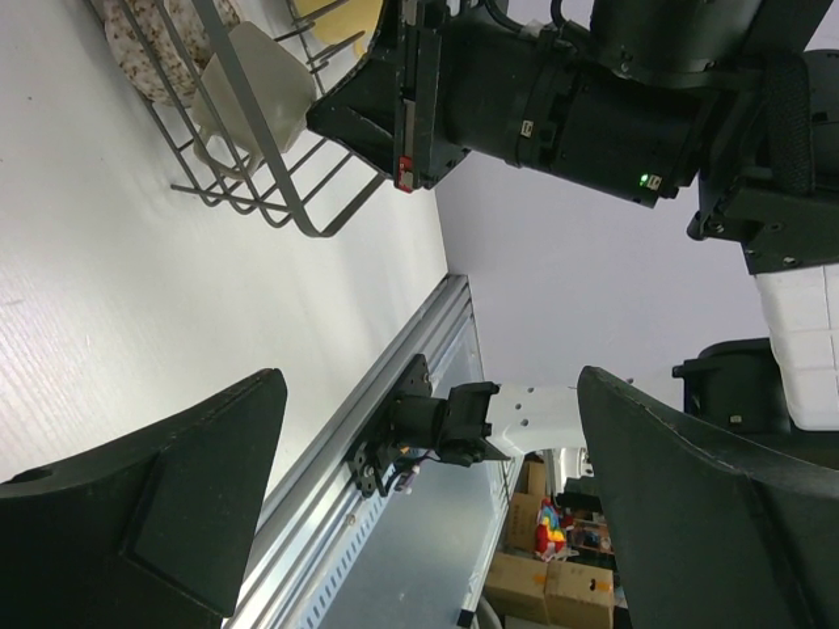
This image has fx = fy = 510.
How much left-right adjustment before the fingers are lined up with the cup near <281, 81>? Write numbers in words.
Nine centimetres left
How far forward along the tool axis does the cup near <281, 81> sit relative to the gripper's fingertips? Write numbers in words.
Twenty-one centimetres
